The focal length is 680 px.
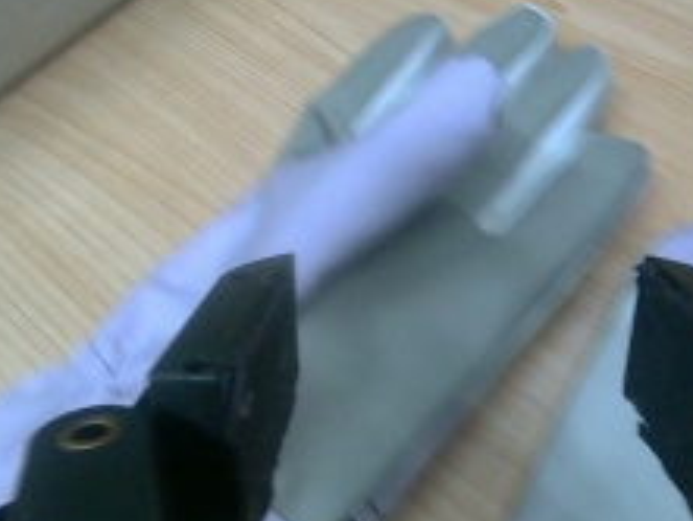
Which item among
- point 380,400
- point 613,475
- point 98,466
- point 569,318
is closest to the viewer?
point 98,466

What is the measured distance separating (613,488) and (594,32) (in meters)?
0.189

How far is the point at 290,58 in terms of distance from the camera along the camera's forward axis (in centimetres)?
28.6

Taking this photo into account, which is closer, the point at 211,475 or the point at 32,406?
the point at 211,475

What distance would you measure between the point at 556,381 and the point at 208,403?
0.150 metres

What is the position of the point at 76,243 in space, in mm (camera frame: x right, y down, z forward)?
(-97, -6, 255)

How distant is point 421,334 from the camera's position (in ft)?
0.613

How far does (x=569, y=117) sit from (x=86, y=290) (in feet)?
0.576

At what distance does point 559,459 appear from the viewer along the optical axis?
15.3cm

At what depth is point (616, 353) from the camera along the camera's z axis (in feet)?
0.545

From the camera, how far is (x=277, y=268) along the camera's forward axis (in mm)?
98

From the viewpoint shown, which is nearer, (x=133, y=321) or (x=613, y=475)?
(x=613, y=475)

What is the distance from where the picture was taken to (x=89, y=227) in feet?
0.848

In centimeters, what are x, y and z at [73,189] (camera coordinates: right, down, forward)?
(-10.3, -2.7, 26.9)

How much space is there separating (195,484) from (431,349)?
118mm

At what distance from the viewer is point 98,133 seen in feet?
0.926

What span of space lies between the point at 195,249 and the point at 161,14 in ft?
0.503

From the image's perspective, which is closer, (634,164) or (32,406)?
(32,406)

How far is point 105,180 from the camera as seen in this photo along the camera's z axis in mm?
269

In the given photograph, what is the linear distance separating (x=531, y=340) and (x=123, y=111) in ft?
0.616

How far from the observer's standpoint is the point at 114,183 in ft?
0.875

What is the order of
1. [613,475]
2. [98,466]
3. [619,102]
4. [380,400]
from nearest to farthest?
[98,466], [613,475], [380,400], [619,102]

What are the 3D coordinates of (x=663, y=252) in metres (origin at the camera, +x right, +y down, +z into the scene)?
(0.085, -0.002, 0.177)
